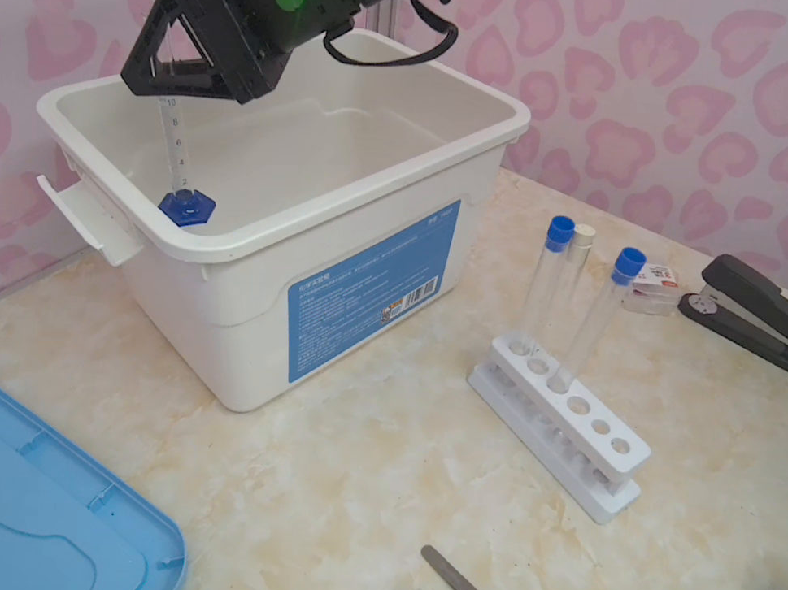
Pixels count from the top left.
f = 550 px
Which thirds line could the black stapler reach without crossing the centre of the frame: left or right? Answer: right
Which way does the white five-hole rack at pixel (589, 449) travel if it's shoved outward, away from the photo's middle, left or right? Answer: right
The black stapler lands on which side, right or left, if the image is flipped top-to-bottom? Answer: right
